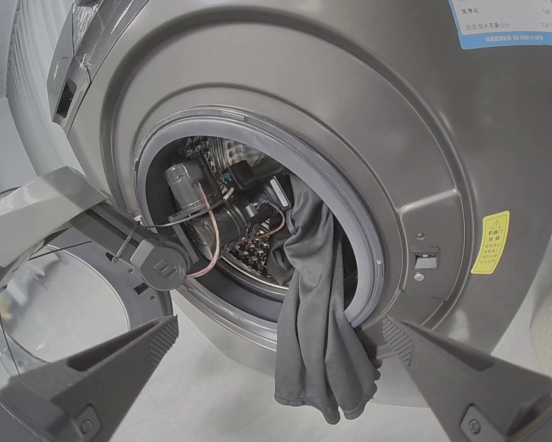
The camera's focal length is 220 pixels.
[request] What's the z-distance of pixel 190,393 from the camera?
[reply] 54.7 cm.
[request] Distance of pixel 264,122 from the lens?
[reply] The depth is 13.8 cm.
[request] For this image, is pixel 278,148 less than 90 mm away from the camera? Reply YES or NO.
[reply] NO
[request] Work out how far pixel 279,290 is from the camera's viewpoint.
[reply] It's roughly 37.6 cm from the lens.
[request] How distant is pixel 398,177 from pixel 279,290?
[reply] My estimate is 29.9 cm.
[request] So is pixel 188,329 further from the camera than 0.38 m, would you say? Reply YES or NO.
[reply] YES
